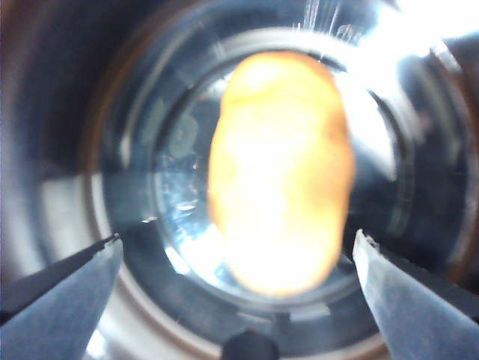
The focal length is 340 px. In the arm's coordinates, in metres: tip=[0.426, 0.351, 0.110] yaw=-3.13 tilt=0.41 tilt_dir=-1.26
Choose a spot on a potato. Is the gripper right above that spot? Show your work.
Potato: at (281, 172)
Spot straight below the gripper: (245, 244)
Error right in the image ~ 0.014 m
Error up in the image ~ 0.028 m
Image right, in the arm's axes = (cos(yaw), sin(yaw)) = (cos(-3.13), sin(-3.13)) = (-1.000, -0.012)
Image up, in the arm's axes = (-sin(yaw), cos(yaw)) = (0.012, -1.000)
Move = error right * image right + error up * image up = 0.014 * (-1.000, -0.012) + 0.028 * (0.012, -1.000) = (-0.014, -0.028) m
New position = tip + move = (0.426, 0.351) + (-0.014, -0.028) = (0.412, 0.323) m
Length of the move = sqrt((-0.014)**2 + (-0.028)**2) = 0.031 m
Lined up (within 0.02 m)? 0.031 >= 0.02, so no
